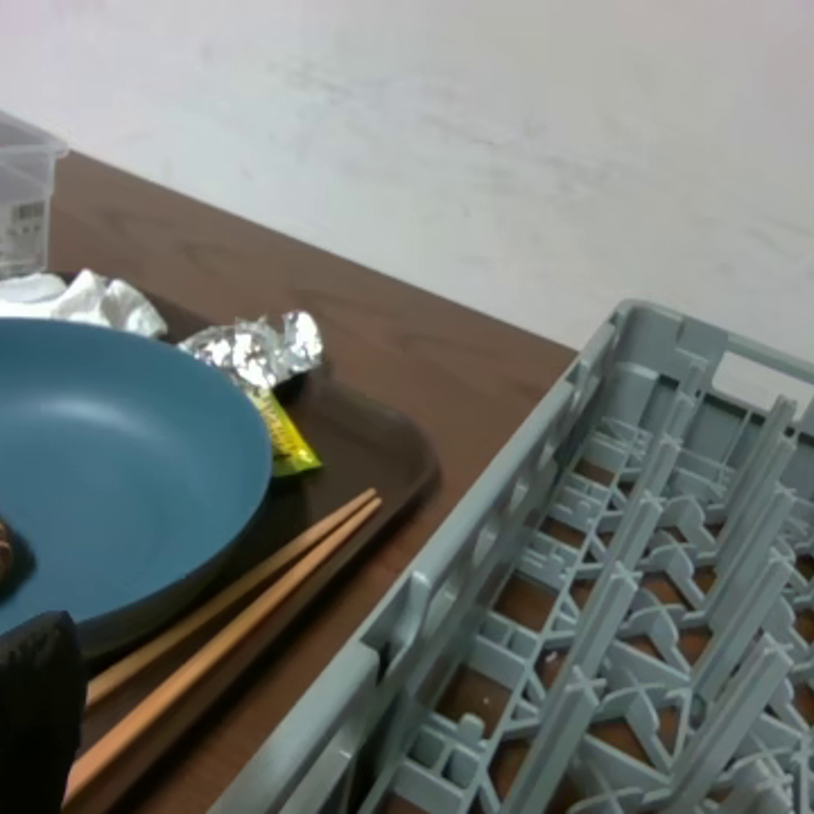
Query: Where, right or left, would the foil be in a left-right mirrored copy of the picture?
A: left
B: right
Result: B
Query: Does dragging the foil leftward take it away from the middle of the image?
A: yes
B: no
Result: A
